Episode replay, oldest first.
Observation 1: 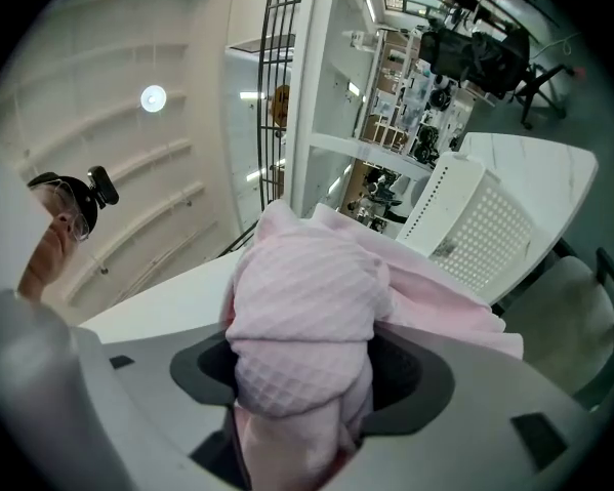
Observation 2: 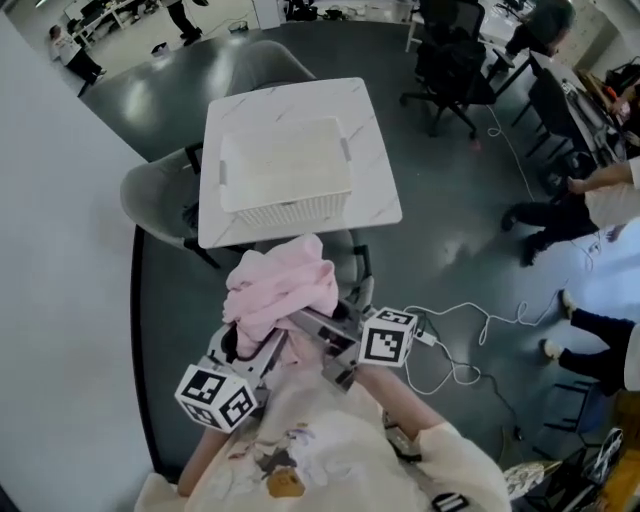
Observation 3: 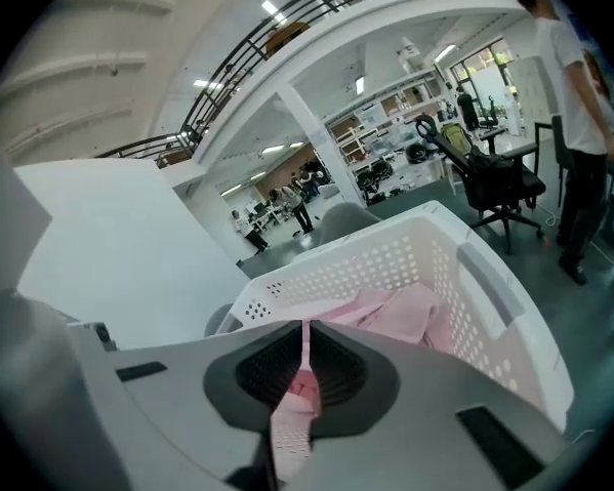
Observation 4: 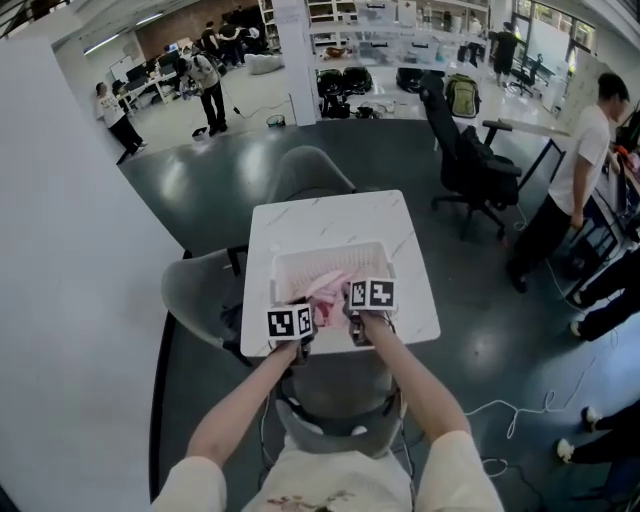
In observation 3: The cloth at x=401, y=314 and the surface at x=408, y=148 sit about 2.65 meters from each other.
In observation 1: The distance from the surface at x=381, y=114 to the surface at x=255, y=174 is 5.26 meters.
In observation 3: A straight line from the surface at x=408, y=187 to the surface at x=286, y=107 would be 2.68 meters long.
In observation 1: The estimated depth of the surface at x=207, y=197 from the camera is 4.71 meters.
